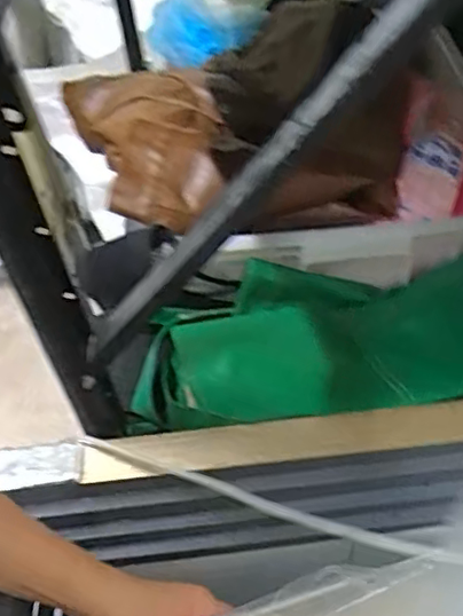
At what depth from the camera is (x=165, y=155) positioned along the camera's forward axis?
683 mm

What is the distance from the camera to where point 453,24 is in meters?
0.91

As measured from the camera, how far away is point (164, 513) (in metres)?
0.56

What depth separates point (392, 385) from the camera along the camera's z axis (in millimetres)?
642

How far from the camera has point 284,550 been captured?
1.853ft

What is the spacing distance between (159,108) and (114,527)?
469 mm

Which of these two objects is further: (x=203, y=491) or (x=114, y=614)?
(x=203, y=491)

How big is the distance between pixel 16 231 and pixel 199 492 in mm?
255

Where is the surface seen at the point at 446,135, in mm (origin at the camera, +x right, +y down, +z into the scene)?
(249, -197, 764)

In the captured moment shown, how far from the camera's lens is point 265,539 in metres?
0.56

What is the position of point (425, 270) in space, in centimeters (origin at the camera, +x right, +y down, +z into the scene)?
(20.7, -3.9, 68.8)

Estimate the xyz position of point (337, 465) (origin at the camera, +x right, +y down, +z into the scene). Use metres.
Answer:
(0.091, 0.136, 0.546)

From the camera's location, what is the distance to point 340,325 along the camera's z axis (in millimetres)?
682

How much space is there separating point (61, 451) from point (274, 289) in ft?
0.86

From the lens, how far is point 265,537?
561 millimetres

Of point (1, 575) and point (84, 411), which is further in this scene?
point (84, 411)

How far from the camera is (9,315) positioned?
203.8 cm

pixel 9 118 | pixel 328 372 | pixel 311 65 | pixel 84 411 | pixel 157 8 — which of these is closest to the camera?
pixel 9 118

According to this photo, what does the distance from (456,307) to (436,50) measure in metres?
0.47

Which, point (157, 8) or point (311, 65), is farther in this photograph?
point (157, 8)

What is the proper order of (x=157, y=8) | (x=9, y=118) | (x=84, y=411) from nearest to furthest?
1. (x=9, y=118)
2. (x=84, y=411)
3. (x=157, y=8)

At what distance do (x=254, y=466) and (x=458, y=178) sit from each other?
0.42 metres

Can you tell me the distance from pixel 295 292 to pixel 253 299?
44mm
